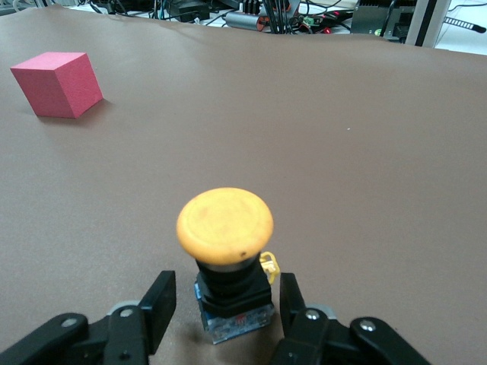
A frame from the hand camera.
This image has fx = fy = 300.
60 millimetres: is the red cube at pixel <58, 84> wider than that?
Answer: Yep
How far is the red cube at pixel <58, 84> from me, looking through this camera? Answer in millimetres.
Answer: It's 328 millimetres away.
